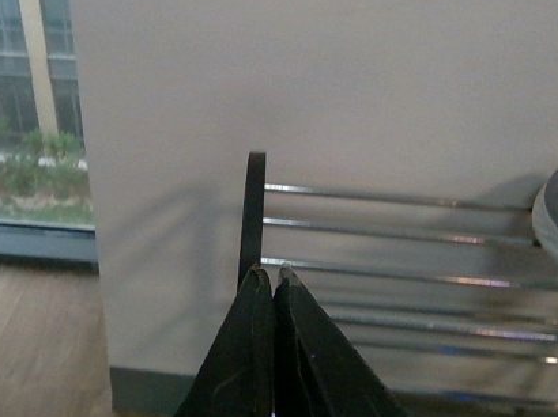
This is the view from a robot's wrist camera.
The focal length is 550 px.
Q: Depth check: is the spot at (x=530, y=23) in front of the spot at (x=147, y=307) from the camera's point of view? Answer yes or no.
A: yes
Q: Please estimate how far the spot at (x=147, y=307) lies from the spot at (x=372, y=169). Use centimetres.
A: 34.6 centimetres
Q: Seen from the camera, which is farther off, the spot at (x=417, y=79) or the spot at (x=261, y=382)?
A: the spot at (x=417, y=79)
